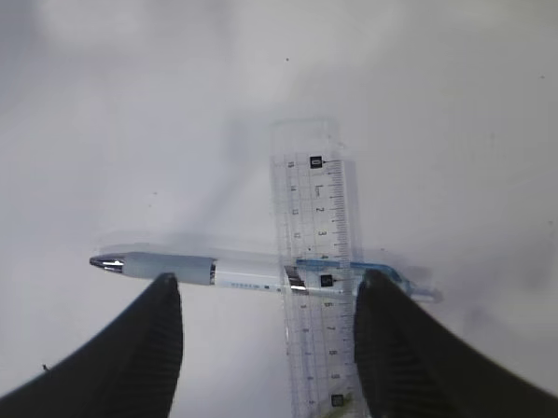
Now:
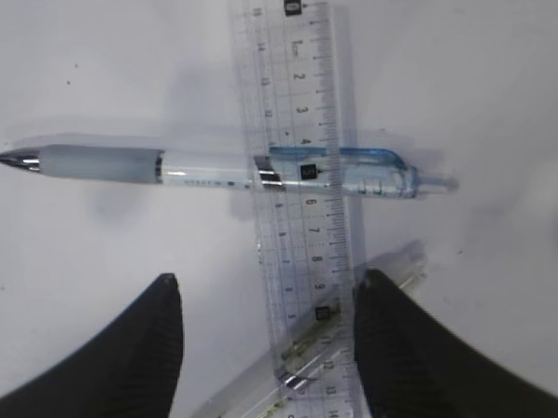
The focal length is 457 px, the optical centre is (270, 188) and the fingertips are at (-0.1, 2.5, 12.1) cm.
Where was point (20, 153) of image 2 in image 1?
[107, 257]
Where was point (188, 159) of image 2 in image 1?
[235, 266]
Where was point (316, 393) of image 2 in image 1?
out of view
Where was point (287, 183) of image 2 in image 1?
[310, 288]
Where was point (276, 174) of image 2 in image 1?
[301, 281]
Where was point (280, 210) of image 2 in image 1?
[304, 310]
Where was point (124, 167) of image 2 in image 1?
[186, 271]
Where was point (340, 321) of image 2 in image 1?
[352, 408]
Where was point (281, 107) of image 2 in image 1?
[306, 231]
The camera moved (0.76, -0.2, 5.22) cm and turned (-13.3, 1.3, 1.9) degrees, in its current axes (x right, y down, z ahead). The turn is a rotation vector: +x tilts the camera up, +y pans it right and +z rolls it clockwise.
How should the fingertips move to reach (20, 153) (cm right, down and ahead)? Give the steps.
Match in image 1: (107, 257)
Lens distortion: small
With the camera's turn undone = (107, 257) rotated by (13.3, -1.3, -1.9) degrees = (97, 156)
Parallax in x = 97 - 20 = 77 px
Pixels from centre = 97 - 270 = -173 px
Depth = (focal length · move right - pixels from centre · move ahead) / parallax = (457 · 0.76 - (-173) · 5.22) / 77 = (347.32 - (-903.06)) / 77 = 1250.38 / 77 = 16.2 cm
Right of the camera = (x - centre x) · depth / focal length = (20 - 270) · 16.2 / 457 = -8.9 cm
Down from the camera = (y - centre y) · depth / focal length = (153 - 188) · 16.2 / 457 = -1.2 cm
Offset = (right, down, depth) - fingertips = (-8.9, -1.2, 16.2) - (-0.1, 2.5, 12.1) = (-8.8, -3.7, 4.1) cm
Would the fingertips close on that exact spot? no
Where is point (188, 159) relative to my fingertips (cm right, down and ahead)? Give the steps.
Match in image 1: (235, 266)
Lens distortion: small
With the camera's turn undone = (235, 266) rotated by (13.3, -1.3, -1.9) degrees = (226, 160)
Parallax in x = 226 - 188 = 38 px
Pixels from centre = 226 - 270 = -44 px
Depth = (focal length · move right - pixels from centre · move ahead) / parallax = (457 · 0.76 - (-44) · 5.22) / 38 = (347.32 - (-229.68)) / 38 = 577 / 38 = 15.2 cm
Right of the camera = (x - centre x) · depth / focal length = (188 - 270) · 15.2 / 457 = -2.7 cm
Down from the camera = (y - centre y) · depth / focal length = (159 - 188) · 15.2 / 457 = -1.0 cm
Offset = (right, down, depth) - fingertips = (-2.7, -1.0, 15.2) - (-0.1, 2.5, 12.1) = (-2.6, -3.5, 3.1) cm
Would the fingertips close on that exact spot? no
